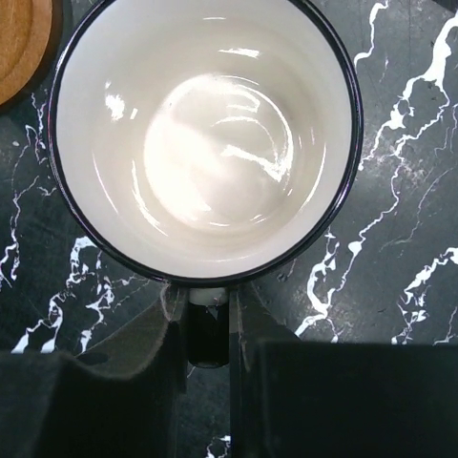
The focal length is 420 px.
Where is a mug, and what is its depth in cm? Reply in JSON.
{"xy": [205, 133], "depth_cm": 13.2}
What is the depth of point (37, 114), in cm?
22.3
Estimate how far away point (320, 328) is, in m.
0.234
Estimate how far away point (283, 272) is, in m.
0.230
